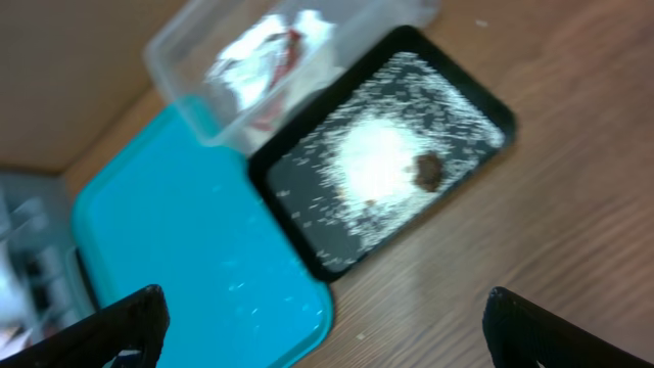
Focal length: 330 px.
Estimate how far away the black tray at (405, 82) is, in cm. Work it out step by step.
Physical size ≈ 27.8 cm
Opposite edges: (280, 224), (466, 75)
Size in pixels = sqrt((466 - 280)^2 + (224 - 75)^2) = 238 px
Depth = focal length * physical size / size in pixels = 330 * 27.8 / 238 = 38.5 cm
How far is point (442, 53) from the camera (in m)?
0.369
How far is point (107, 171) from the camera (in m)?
0.543
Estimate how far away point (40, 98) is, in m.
0.480
